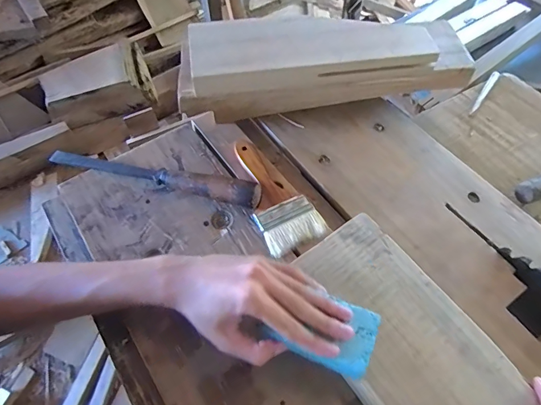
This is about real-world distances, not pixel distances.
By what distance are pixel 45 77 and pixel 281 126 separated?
1.48 m

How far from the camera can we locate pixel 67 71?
165.3 cm

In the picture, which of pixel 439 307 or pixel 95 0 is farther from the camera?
pixel 95 0

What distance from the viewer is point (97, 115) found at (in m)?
1.63

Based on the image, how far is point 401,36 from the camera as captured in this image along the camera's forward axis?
52.2 centimetres

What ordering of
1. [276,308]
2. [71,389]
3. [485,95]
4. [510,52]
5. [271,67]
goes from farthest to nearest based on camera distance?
[71,389] > [510,52] > [485,95] > [271,67] > [276,308]

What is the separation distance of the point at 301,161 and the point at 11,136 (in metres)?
1.58

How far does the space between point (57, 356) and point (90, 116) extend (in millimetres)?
938

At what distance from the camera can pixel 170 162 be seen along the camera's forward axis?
547mm

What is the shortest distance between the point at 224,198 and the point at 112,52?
1477mm

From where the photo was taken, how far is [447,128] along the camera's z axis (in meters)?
0.63

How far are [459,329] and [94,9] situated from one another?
208.8 centimetres

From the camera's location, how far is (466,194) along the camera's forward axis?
0.52 metres

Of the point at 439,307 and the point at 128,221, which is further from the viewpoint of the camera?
the point at 128,221

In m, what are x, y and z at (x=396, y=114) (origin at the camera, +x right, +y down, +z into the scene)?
(0.195, -0.136, 0.602)

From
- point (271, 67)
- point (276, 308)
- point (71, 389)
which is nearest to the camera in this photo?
point (276, 308)

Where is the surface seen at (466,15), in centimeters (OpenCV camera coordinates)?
(40.8, -38.9, 80.7)

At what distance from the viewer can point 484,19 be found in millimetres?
798

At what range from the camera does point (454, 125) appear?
0.63 meters

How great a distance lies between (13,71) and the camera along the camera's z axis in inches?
69.29

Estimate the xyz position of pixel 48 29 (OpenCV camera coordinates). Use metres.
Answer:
(-0.996, -0.779, 1.745)

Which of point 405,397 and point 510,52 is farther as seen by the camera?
point 510,52

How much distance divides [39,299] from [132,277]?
3.53 inches
